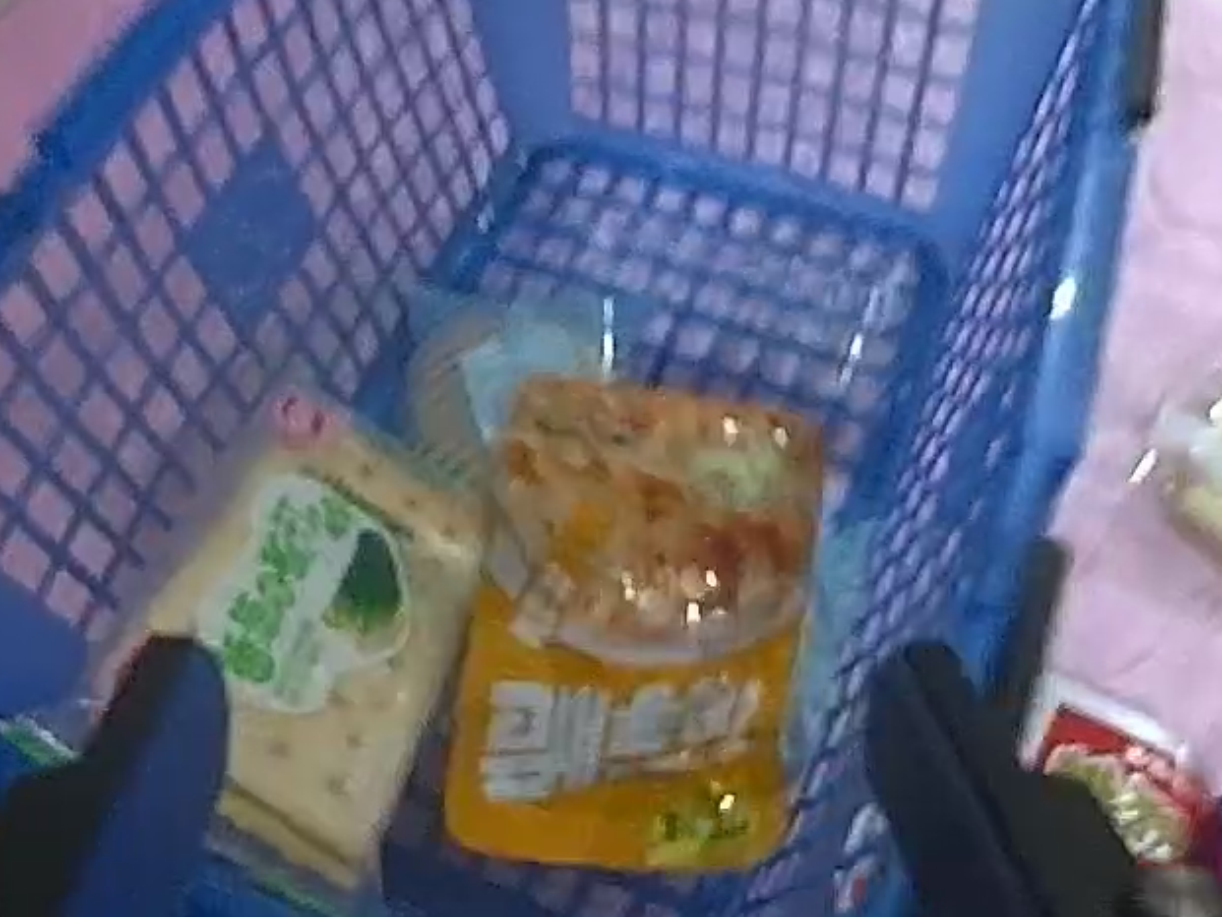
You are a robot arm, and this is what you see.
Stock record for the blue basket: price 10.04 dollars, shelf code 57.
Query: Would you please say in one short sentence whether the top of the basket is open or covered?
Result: The top of the basket is open.
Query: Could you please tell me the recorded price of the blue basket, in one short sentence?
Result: The recorded price of the blue basket is 10.04 dollars.
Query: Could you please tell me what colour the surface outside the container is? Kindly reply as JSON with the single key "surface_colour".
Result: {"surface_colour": "pink"}
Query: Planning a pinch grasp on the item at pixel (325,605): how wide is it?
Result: 3.3cm
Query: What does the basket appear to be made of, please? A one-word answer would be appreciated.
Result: Plastic
